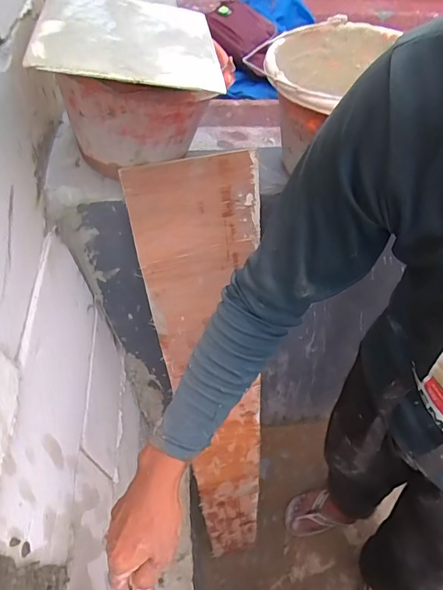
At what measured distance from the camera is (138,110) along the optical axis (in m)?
0.485

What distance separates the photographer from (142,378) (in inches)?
39.74

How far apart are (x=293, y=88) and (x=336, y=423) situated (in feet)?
2.021

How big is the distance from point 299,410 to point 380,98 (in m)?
1.186

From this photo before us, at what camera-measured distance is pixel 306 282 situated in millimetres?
392

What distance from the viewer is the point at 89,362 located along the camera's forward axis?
682mm

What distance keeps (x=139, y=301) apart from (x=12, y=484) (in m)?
0.419

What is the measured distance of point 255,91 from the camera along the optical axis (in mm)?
829

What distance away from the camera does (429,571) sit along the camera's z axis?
0.687 m

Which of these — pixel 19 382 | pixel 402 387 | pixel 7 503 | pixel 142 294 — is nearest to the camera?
pixel 7 503

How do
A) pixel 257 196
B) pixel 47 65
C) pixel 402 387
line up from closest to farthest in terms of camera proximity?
pixel 47 65 → pixel 402 387 → pixel 257 196

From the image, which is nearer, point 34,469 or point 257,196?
point 34,469

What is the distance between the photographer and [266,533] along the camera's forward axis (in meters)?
1.254

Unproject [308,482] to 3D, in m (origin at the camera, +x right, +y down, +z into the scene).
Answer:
(0.283, 0.610, 1.357)

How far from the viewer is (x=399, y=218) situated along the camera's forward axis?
28.1 cm

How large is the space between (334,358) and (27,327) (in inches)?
30.69

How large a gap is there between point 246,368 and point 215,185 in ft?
0.892

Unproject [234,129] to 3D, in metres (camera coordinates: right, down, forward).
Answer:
(0.026, -0.324, 0.817)

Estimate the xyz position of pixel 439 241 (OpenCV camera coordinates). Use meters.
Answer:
(0.142, -0.035, 0.271)

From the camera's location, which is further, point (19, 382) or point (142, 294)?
point (142, 294)

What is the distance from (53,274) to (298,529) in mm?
1055

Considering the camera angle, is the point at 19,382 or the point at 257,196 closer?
the point at 19,382

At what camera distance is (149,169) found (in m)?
0.565
